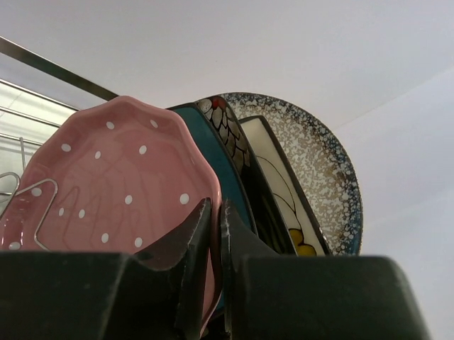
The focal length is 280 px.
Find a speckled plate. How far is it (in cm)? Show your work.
Pixel: (322, 166)
Edge pixels: (263, 95), (361, 233)
Apparent span = √((361 − 263)² + (233 − 95)²) = 169 px
Actual span ≈ 18.4 cm
Depth = focal length × actual span / apparent span = 280 × 18.4 / 169 = 30.5 cm
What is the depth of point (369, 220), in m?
0.629
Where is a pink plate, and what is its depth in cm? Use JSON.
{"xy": [128, 168], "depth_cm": 19.5}
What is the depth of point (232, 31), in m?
0.353
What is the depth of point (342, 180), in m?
0.289
